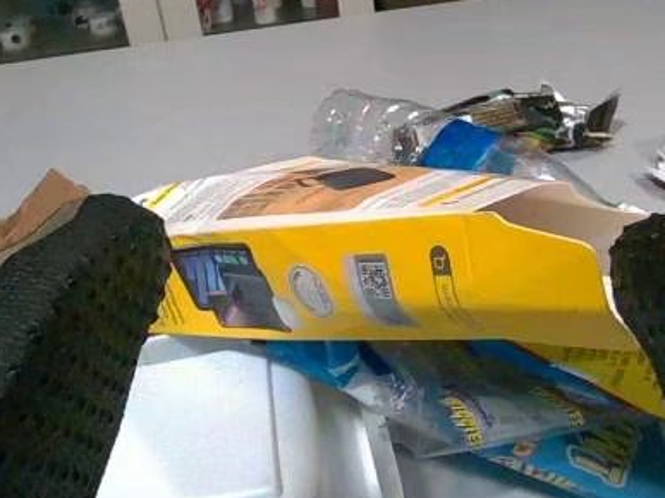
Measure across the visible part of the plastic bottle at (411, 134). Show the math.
Real size ~ 10.7 cm
Edge pixels: (313, 119), (554, 158)
Apparent size = sqrt((554 - 313)**2 + (158 - 119)**2) = 244 px
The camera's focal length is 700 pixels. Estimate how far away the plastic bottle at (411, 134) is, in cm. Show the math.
Depth = focal length * real size / apparent size = 700 * 10.7 / 244 = 30.7 cm
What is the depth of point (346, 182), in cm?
17.5
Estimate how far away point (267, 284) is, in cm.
17.2
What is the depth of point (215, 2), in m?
1.20
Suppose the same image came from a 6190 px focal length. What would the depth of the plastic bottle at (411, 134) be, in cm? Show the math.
Depth = focal length * real size / apparent size = 6190 * 10.7 / 244 = 271.4 cm
